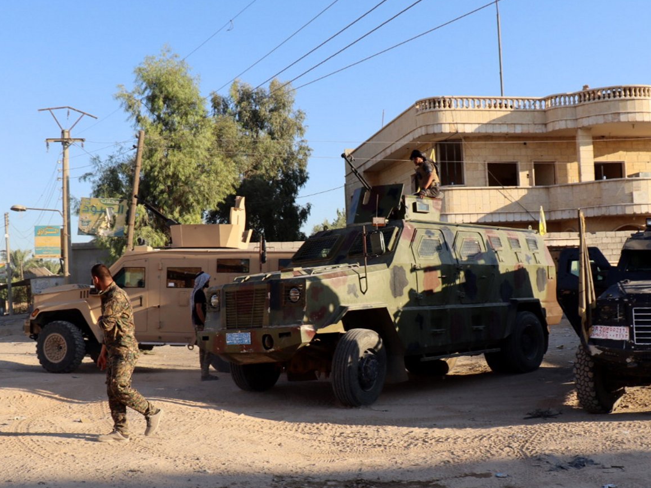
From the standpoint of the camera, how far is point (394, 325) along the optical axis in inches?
369

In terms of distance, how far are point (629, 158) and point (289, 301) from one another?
2267cm

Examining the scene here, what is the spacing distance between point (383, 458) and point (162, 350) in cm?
1278

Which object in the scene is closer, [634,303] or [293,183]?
[634,303]

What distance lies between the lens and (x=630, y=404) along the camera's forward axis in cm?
869

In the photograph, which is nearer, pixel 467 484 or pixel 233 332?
pixel 467 484

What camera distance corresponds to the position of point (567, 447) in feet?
21.0

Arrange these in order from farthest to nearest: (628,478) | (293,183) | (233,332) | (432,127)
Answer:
1. (293,183)
2. (432,127)
3. (233,332)
4. (628,478)

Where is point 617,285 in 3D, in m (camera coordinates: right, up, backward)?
(3.04, -0.44, -8.34)

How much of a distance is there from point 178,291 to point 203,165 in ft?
56.7

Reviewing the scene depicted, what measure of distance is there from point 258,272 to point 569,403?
220 inches

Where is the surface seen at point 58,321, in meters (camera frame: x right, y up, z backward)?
(-4.39, -1.28, -13.10)

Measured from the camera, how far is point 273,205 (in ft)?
120

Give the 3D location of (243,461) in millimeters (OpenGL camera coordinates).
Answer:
(-656, -1735, -6363)

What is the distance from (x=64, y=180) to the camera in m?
28.4

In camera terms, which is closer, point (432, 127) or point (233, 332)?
point (233, 332)

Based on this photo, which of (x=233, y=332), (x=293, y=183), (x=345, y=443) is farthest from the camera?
(x=293, y=183)

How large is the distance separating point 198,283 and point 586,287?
19.9 feet

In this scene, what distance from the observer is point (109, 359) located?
22.9 ft

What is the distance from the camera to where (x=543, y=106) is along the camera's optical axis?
2672 centimetres

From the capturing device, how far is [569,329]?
18.7 m

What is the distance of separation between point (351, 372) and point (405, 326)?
118cm

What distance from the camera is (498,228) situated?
12.1m
